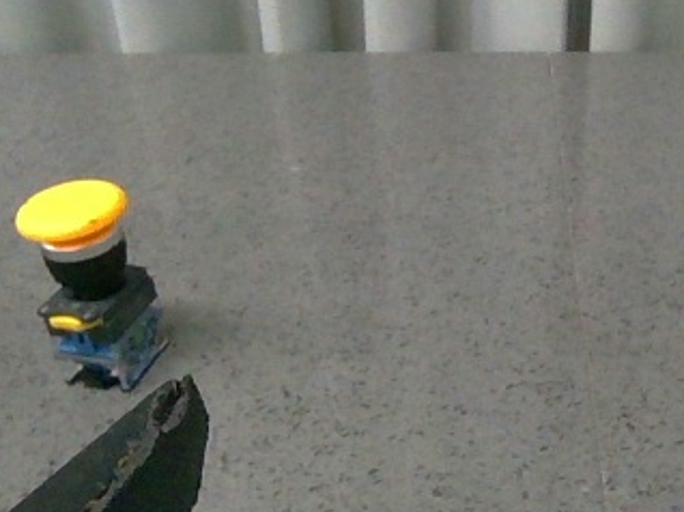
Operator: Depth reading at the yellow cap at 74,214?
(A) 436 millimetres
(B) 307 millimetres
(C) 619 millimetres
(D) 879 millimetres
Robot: (B) 307 millimetres
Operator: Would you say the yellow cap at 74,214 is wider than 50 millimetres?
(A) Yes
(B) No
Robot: (B) No
